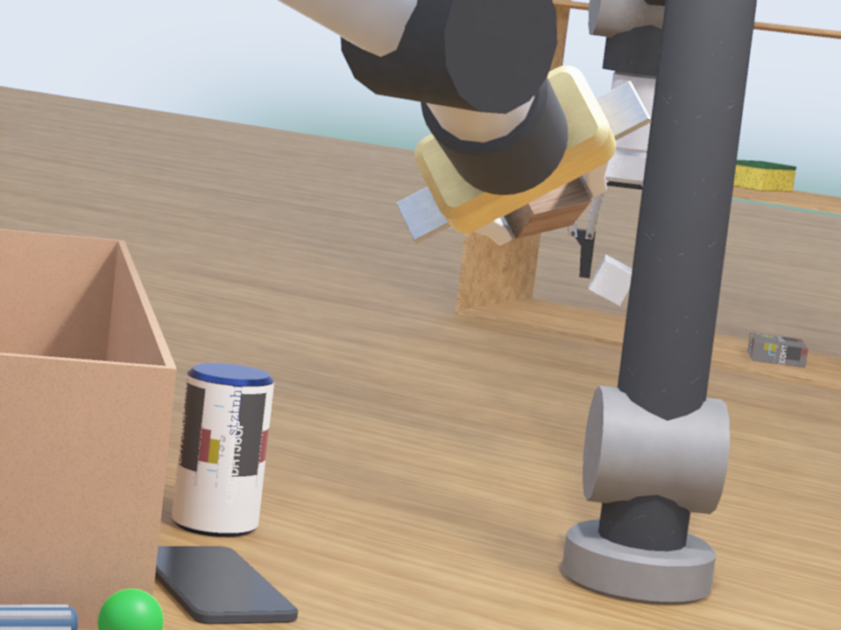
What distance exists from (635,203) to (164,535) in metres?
3.82

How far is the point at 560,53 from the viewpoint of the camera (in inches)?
113.70

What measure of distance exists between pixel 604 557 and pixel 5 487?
45.9 centimetres

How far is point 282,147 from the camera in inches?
221.22

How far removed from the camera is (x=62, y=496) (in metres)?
1.19

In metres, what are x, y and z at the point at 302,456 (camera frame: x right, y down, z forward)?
(-0.107, 0.128, 1.747)

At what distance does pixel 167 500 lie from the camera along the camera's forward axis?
5.037 feet

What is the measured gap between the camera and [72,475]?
1187mm

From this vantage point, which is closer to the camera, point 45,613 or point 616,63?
point 45,613

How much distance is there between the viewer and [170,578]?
1303mm

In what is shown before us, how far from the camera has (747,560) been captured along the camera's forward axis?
1.57 m

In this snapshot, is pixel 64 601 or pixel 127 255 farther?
pixel 127 255

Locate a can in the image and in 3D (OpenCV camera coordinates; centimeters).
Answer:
(222, 450), at (-14.7, 10.1, 143.4)

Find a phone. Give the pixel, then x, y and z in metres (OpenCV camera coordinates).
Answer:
[220,586], at (-0.135, 0.183, 1.300)

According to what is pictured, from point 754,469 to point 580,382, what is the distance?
407 millimetres

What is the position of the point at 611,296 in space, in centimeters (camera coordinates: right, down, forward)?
(17.2, -1.7, 173.0)

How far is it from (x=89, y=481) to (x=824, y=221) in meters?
4.35

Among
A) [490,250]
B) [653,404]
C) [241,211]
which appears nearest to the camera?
[653,404]

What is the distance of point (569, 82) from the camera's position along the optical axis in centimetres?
90.8
